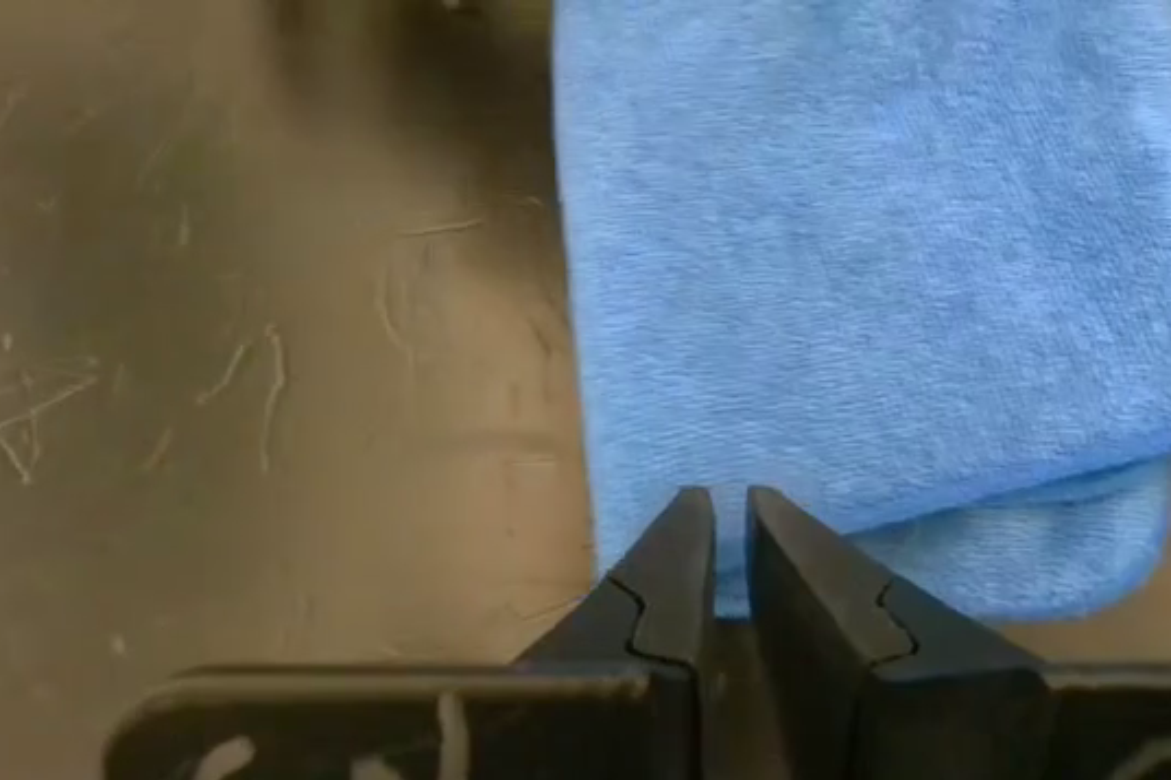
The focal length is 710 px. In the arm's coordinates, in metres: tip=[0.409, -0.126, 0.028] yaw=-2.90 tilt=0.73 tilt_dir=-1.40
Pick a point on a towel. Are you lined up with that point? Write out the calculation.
Towel: pixel (962, 272)
Spot straight below the gripper: (710, 554)
Offset right in the picture ≈ 0.049 m
Offset up in the picture ≈ 0.054 m
Picture right, in the arm's axes = (cos(yaw), sin(yaw)) = (cos(-2.90), sin(-2.90)) = (-0.971, -0.239)
Picture up, in the arm's axes = (-sin(yaw), cos(yaw)) = (0.239, -0.971)
Move = offset right × picture right + offset up × picture up = 0.049 × (-0.971, -0.239) + 0.054 × (0.239, -0.971) = (-0.035, -0.064) m
Target = tip + move = (0.409, -0.126) + (-0.035, -0.064) = (0.374, -0.190) m
Length of the move = √((-0.035)² + (-0.064)²) = 0.073 m
Lined up (within 0.02 m)? 0.073 ≥ 0.02, so no
